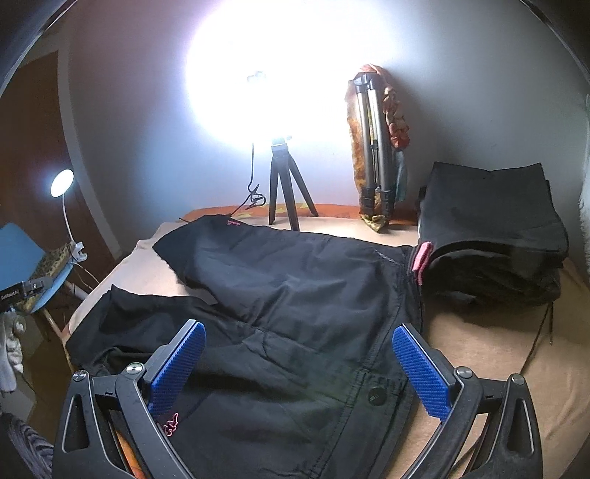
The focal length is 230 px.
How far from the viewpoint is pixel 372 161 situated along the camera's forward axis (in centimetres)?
41.9

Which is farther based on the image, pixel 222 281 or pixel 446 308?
pixel 222 281

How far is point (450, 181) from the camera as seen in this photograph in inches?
12.82

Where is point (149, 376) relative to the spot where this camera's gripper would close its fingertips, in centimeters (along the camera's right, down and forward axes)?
(-5.3, 0.8, -6.9)

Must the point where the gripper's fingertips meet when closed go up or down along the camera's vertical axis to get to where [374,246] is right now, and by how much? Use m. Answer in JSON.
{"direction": "up", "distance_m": 0.044}

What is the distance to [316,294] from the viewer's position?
0.983 feet

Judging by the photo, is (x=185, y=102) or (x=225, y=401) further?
(x=185, y=102)

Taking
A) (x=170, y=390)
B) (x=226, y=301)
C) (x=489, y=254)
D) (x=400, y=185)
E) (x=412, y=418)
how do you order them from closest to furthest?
(x=170, y=390), (x=412, y=418), (x=489, y=254), (x=226, y=301), (x=400, y=185)

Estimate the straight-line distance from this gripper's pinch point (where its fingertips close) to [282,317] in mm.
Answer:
153

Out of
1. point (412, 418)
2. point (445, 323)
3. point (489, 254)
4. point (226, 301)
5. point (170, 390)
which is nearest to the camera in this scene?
point (170, 390)

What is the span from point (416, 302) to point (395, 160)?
0.303m

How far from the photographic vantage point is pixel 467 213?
10.25 inches

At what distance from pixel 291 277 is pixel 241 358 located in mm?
148

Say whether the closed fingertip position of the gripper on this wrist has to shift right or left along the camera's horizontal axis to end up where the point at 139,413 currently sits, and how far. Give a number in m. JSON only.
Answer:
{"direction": "left", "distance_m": 0.047}

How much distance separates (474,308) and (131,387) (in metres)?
0.343

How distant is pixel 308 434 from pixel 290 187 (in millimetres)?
424

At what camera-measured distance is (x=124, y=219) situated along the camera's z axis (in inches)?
41.19

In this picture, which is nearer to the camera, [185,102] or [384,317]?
[384,317]

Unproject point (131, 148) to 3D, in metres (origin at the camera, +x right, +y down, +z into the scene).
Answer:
(-0.667, -0.419, 0.683)

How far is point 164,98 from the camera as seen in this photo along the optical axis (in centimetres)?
50.2

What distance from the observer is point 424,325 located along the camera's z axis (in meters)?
0.235

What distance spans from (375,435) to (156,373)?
181 millimetres

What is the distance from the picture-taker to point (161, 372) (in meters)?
0.064

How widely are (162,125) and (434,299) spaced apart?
33.23 inches

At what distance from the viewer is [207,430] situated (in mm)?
161

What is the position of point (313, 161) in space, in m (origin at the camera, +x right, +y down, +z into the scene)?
(0.043, -0.214, 0.515)

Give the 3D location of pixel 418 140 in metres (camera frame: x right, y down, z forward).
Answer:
(0.265, -0.237, 0.398)
